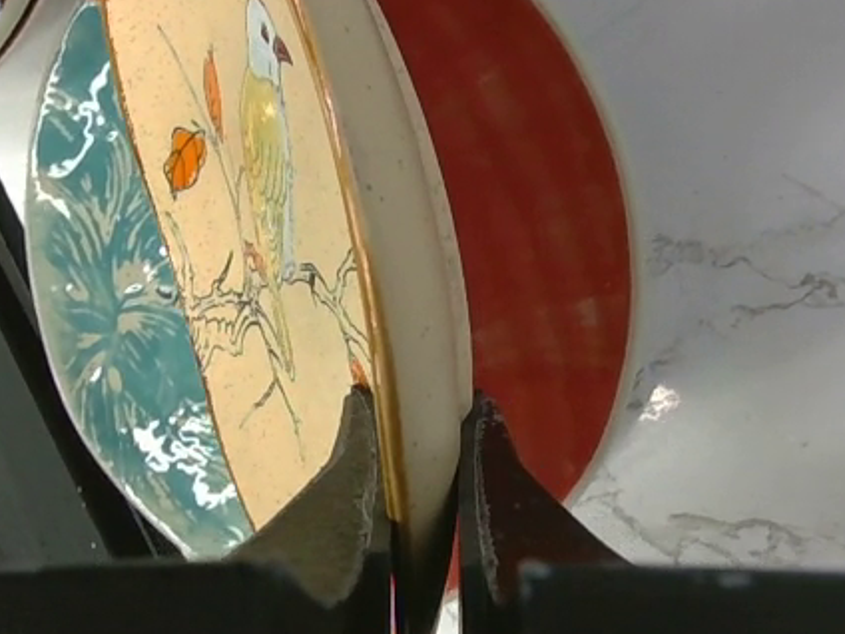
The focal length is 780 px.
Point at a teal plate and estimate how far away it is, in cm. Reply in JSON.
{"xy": [114, 329], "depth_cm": 27.6}
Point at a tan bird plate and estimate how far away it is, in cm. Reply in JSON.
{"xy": [287, 160], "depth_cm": 16.1}
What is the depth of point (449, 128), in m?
0.211
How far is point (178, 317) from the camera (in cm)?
27.3
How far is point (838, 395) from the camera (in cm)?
19.3
